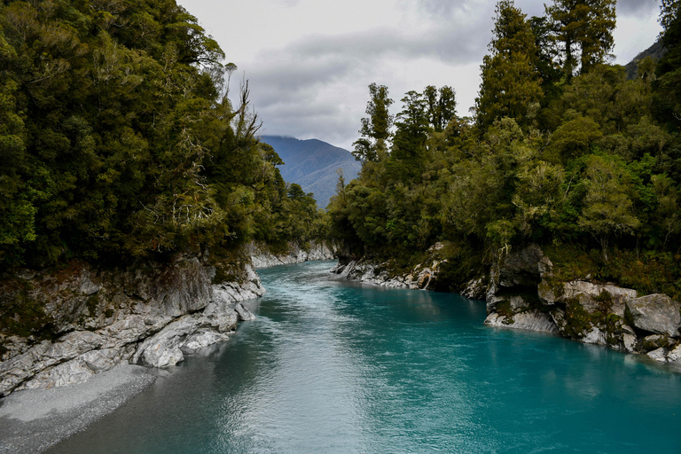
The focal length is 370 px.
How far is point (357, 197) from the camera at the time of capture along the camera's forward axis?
62.9m

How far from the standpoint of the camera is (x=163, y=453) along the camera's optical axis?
1248 centimetres

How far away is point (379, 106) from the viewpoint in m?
72.0

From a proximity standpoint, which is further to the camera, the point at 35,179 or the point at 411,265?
the point at 411,265

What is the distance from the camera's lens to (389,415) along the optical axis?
15.3 m

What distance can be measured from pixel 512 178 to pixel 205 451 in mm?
25790

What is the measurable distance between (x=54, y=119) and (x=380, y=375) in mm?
20687

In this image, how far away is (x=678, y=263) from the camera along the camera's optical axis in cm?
2189

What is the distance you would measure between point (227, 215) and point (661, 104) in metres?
36.2

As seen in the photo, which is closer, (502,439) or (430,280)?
(502,439)

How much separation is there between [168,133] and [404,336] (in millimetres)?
21456

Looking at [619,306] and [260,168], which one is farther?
[260,168]

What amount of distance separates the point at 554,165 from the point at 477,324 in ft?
44.3

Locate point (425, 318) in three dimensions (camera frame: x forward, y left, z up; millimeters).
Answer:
(31797, -7248, -7855)

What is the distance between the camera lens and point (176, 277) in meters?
25.4

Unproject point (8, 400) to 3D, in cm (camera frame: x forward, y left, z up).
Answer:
(1503, 1344, -701)

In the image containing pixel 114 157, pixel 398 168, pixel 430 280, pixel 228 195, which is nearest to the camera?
pixel 114 157

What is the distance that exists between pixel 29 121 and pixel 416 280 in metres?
42.5

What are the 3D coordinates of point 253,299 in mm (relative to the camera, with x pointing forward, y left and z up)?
(42375, 9963, -8243)

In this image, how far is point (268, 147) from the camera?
76.6 m

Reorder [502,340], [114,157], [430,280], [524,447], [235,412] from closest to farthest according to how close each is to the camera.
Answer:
[524,447], [235,412], [114,157], [502,340], [430,280]

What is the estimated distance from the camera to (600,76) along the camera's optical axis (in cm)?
3438

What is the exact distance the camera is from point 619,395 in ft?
53.8
